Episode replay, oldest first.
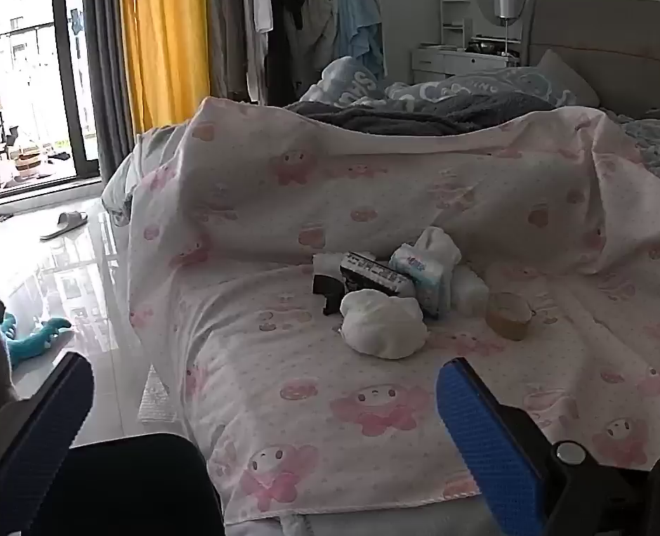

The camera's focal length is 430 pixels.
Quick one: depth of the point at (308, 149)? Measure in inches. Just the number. 20.6
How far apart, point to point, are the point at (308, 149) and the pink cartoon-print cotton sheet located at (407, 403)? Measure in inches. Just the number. 13.4
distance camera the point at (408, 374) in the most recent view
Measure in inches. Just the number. 13.0
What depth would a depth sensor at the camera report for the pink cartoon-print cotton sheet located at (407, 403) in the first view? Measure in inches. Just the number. 11.9
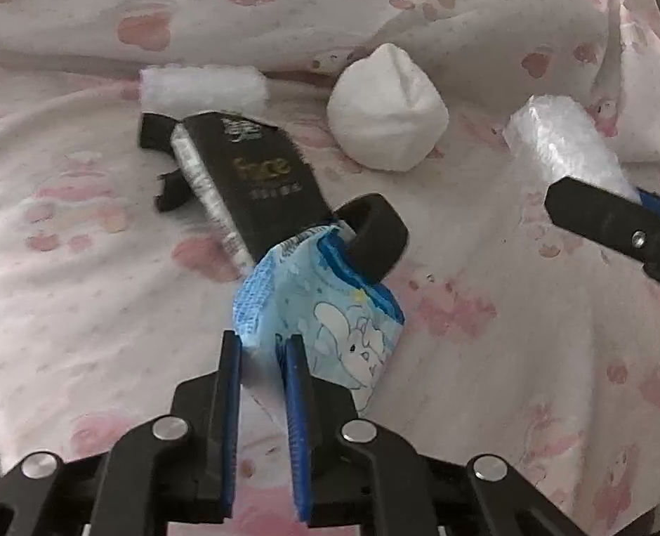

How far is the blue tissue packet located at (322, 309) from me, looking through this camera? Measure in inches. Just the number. 5.8
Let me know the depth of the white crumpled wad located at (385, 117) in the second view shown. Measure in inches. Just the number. 8.4
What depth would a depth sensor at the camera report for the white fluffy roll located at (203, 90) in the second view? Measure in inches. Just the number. 7.5
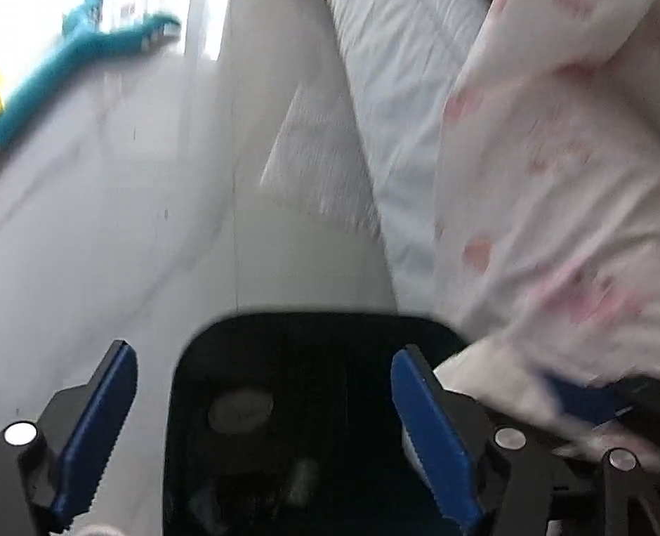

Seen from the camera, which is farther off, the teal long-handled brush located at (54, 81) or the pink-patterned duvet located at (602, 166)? teal long-handled brush
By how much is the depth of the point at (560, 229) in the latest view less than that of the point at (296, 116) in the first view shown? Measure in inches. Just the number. 10.1
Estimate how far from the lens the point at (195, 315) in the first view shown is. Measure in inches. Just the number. 17.6
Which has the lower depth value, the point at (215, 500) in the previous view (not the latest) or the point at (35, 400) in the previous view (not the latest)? point at (215, 500) in the previous view (not the latest)
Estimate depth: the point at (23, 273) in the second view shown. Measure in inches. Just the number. 5.9
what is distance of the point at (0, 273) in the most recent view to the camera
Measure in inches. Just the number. 17.9
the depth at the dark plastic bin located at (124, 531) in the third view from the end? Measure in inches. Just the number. 19.8
